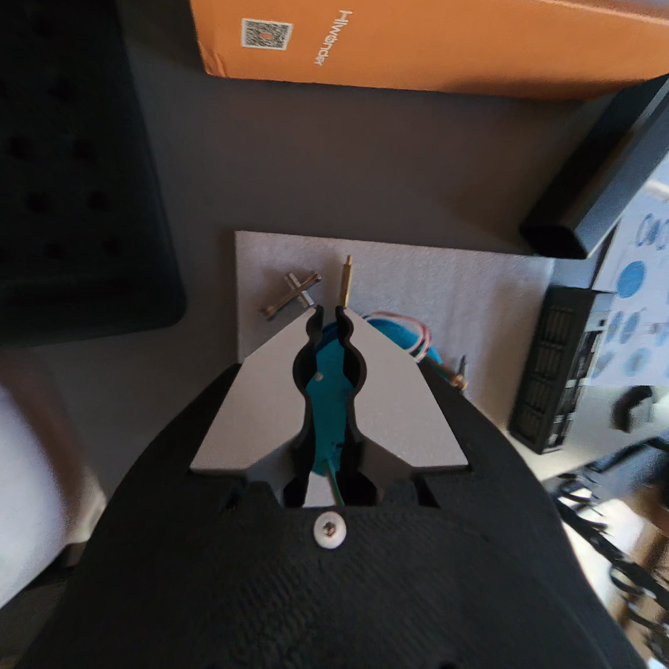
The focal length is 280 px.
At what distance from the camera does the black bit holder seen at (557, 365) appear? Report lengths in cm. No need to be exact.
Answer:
Estimated at 27 cm.
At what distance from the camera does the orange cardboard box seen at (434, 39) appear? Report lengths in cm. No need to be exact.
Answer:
Estimated at 13 cm.
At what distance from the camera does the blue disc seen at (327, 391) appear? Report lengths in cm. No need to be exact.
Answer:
Estimated at 18 cm.
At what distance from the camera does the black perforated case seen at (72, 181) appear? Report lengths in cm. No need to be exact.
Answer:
Estimated at 13 cm.
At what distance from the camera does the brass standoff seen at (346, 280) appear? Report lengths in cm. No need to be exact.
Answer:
Estimated at 17 cm.
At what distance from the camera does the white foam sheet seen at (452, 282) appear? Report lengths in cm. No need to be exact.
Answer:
Estimated at 23 cm.
